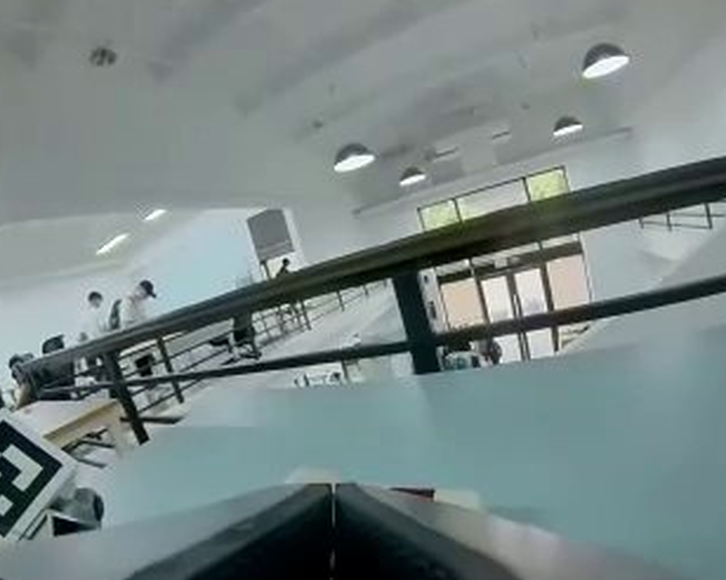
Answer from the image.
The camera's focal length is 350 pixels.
Seen from the camera, the spot at <286, 468> lies at a depth of 50 cm.
The spot at <540, 493> has a depth from the camera of 31 cm.
Of the two, the spot at <307, 12> and the spot at <201, 479>, the farther is the spot at <307, 12>.
